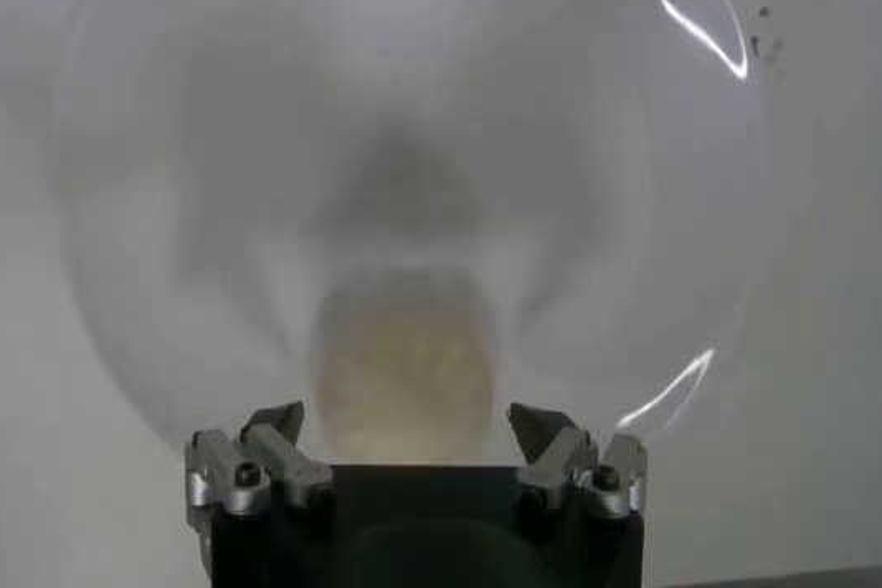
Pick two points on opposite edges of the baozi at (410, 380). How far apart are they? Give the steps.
Real size ≈ 8.6 cm
Endpoints: (317, 380), (489, 380)
Size in the image = 489 - 317 = 172 px
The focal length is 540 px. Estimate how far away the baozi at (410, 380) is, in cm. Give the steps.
Distance from the camera = focal length × real size / size in the image = 540 × 8.6 / 172 = 27.0 cm
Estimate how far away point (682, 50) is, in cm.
25.1
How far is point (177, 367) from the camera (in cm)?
24.9
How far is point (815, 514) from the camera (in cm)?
31.0
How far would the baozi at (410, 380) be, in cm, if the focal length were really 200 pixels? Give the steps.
Distance from the camera = focal length × real size / size in the image = 200 × 8.6 / 172 = 10.0 cm
